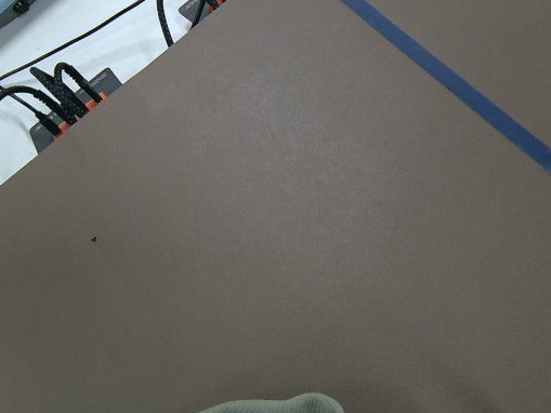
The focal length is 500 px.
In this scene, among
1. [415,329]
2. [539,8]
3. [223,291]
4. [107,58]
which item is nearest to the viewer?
[415,329]

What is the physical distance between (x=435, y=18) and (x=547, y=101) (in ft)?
0.262

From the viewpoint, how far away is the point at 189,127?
30.9 centimetres

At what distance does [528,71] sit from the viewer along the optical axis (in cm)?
27.8

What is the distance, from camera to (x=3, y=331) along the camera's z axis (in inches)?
11.23

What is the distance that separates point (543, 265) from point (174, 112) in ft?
0.729

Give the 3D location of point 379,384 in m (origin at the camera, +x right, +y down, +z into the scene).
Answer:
(0.049, 0.084, 0.236)

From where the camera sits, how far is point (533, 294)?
23.8 centimetres

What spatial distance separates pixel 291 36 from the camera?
1.044 feet

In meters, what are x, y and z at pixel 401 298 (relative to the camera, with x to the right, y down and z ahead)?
(0.062, 0.046, 0.248)

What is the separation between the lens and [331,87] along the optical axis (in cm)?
30.0

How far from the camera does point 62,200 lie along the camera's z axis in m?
0.309

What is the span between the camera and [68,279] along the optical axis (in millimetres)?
289

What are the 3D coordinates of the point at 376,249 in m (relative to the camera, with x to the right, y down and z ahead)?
(0.052, 0.022, 0.260)

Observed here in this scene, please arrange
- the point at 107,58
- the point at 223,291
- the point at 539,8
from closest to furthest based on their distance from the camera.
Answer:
the point at 223,291
the point at 539,8
the point at 107,58

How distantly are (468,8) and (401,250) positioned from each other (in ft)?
0.501

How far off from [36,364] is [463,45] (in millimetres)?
302

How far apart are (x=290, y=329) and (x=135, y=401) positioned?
90mm

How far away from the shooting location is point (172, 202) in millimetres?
294

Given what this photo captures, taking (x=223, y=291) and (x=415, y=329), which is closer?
(x=415, y=329)

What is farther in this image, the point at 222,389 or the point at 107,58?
the point at 107,58

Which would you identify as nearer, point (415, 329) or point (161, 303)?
point (415, 329)

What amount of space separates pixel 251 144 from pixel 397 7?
12.3 centimetres
